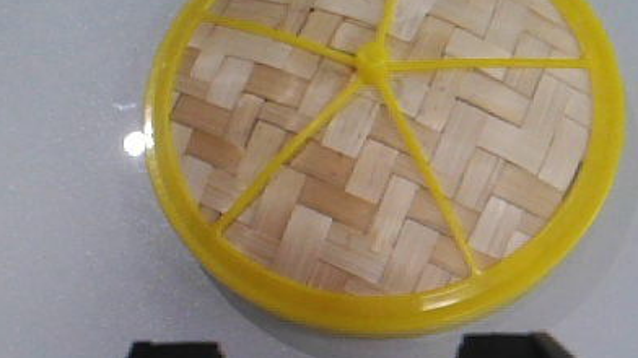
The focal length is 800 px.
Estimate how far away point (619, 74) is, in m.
0.37
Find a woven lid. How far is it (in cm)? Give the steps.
Position in the image: (384, 96)
Edge pixels: (147, 122), (622, 122)
Apparent size = 622 - 147 = 475 px
Actual size ≈ 21.9 cm
Depth = focal length * actual size / apparent size = 800 * 21.9 / 475 = 36.9 cm
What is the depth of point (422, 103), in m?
0.35
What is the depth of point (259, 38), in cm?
38.3
